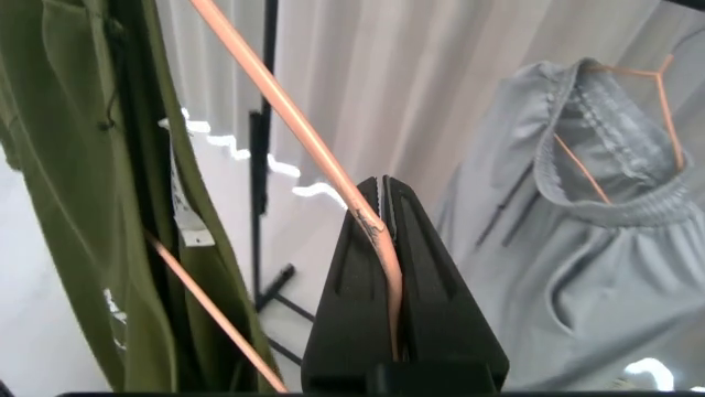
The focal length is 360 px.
What distance separates the spot at 593,281 from the spot at 388,167, in inches? Answer: 41.1 inches
Measure how far the spot at 585,349 and the spot at 297,92 are from each other. Give it in inches. Answer: 49.7 inches
Quick one: depth of the spot at 388,167, in inches? Answer: 56.1 inches
How far would I have to move to get from the spot at 594,23 to the spot at 622,279 in a straight line, in inches? Answer: 29.5 inches
Would the spot at 622,279 be more than 10 inches from the camera in this shot? Write 1 for yes and 0 for no. Answer: 1
